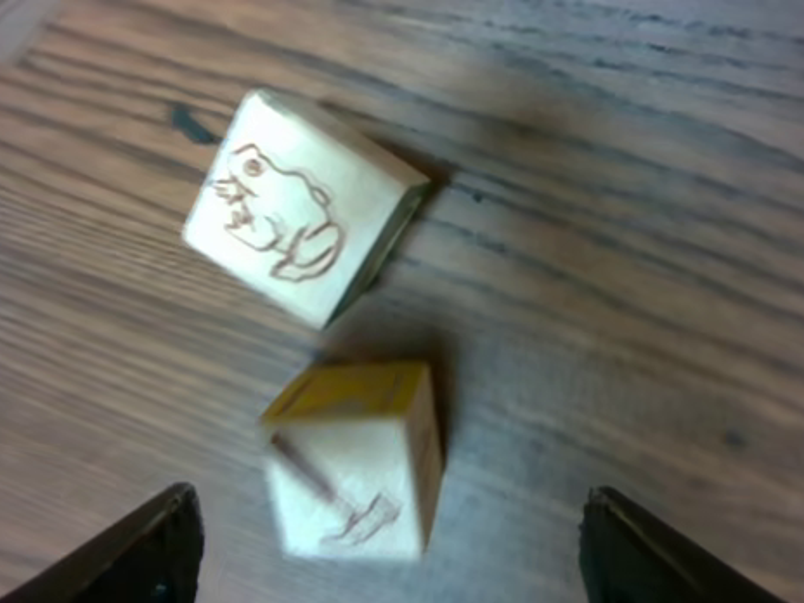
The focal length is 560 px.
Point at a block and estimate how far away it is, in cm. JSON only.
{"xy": [349, 423], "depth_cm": 10.0}
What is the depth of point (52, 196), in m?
0.137
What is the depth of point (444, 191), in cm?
11.6
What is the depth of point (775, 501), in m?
0.118
